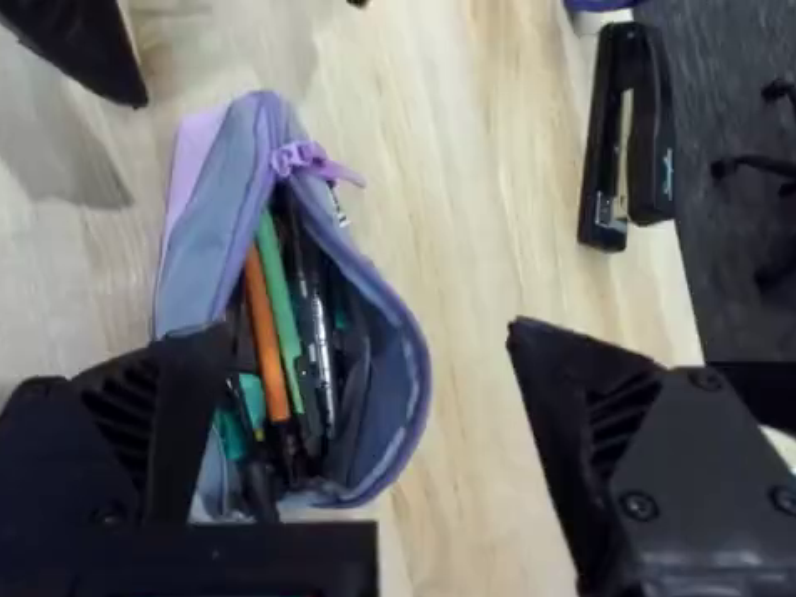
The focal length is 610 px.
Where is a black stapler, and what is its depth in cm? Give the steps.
Pixel: (629, 173)
Edge pixels: (589, 134), (674, 142)
Apparent span = sqrt((674 - 589)^2 + (142 - 134)^2) = 85 px
Physical span ≈ 6.4 cm
Depth = focal length * physical span / apparent span = 610 * 6.4 / 85 = 45.9 cm
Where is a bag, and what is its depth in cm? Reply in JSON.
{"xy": [250, 164], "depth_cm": 26.2}
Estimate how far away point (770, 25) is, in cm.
212.5
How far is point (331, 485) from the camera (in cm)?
30.1
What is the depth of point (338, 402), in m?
0.33
